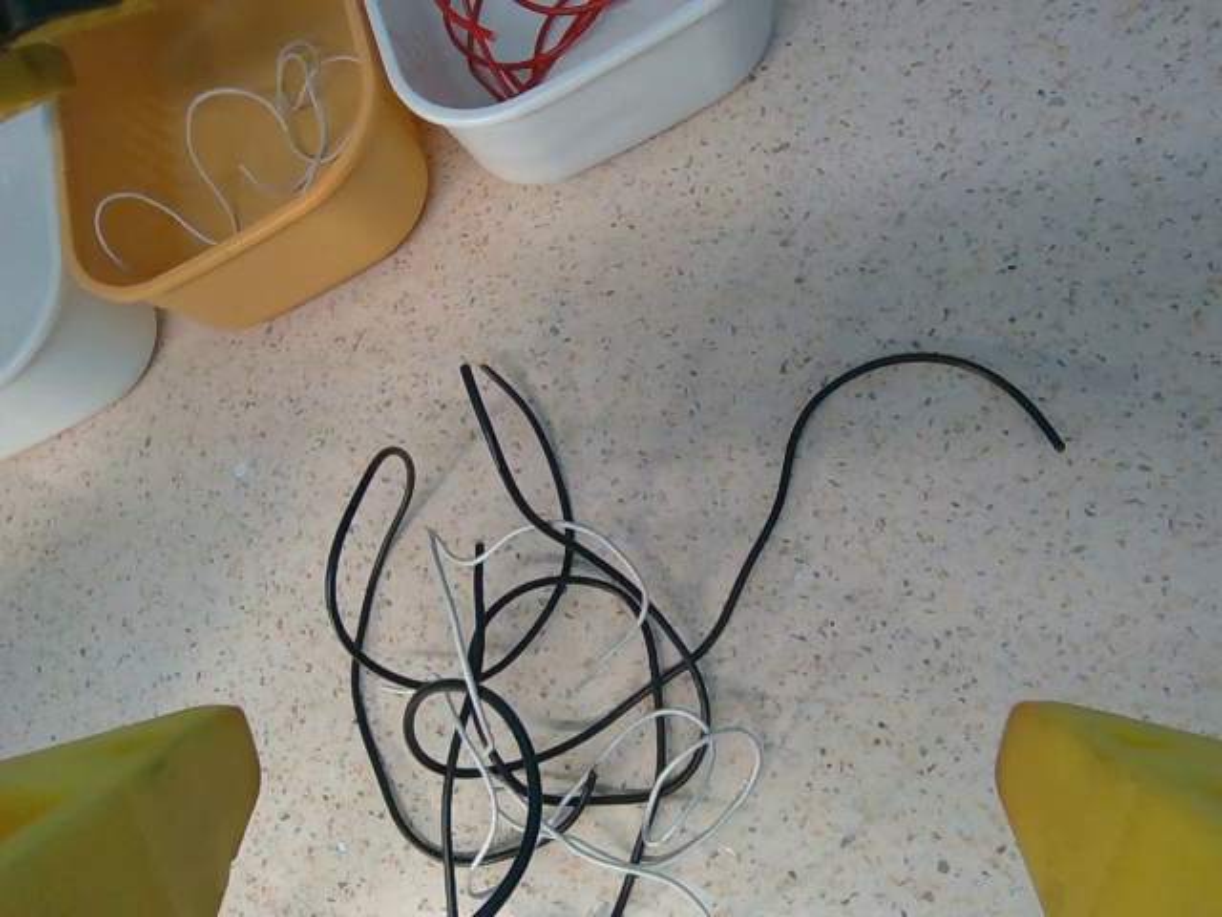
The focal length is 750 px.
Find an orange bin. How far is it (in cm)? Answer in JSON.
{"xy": [142, 67], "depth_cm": 41.7}
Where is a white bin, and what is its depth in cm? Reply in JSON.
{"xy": [73, 348], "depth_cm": 33.9}
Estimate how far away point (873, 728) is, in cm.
24.6
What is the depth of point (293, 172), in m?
0.384
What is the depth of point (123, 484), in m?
0.373
